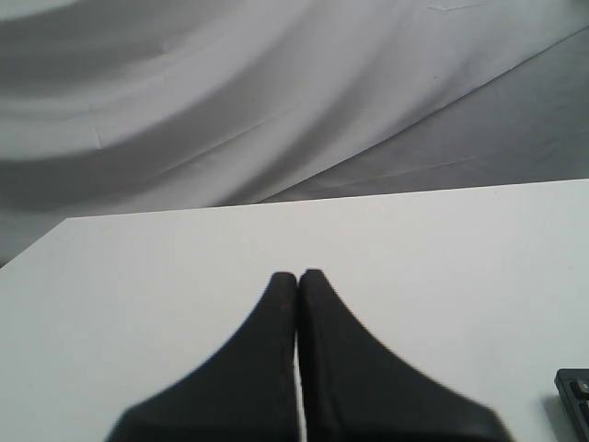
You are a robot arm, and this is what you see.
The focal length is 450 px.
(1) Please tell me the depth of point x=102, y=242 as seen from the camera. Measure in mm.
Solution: Around 616 mm.
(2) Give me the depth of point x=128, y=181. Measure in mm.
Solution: Its depth is about 1188 mm.
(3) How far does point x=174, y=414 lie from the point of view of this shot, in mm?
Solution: It's roughly 54 mm from the lens.
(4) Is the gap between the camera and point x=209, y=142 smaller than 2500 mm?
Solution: Yes
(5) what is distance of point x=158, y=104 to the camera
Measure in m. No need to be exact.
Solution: Close to 1.10 m.
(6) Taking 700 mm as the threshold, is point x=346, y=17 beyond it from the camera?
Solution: Yes
